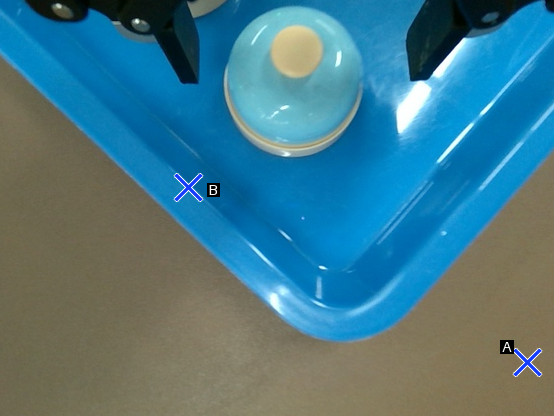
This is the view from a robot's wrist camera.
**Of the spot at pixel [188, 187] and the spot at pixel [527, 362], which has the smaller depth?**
The spot at pixel [188, 187]

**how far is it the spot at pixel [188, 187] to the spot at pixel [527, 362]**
183 millimetres

